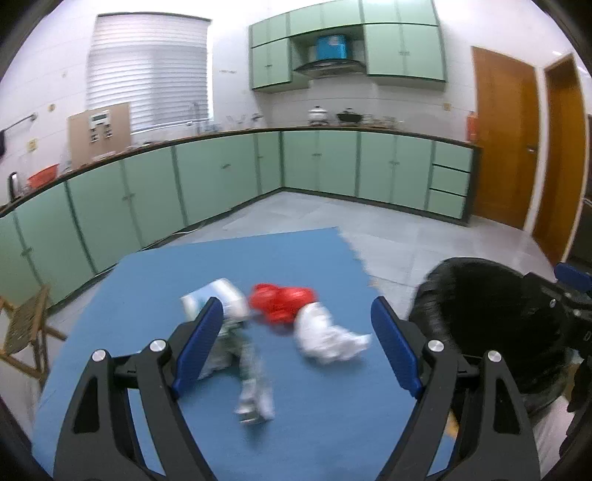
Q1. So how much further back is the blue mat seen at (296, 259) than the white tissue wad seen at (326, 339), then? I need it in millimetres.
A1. 205 mm

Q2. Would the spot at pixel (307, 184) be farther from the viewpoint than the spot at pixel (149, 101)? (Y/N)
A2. Y

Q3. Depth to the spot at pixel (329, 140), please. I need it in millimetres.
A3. 2178 mm

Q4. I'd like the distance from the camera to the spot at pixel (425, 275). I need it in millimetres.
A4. 1178 mm

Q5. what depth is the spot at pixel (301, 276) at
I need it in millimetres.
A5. 381 mm

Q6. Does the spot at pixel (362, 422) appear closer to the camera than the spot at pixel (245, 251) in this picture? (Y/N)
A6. Y

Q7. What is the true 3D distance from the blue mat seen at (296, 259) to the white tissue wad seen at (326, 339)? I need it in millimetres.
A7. 219 mm

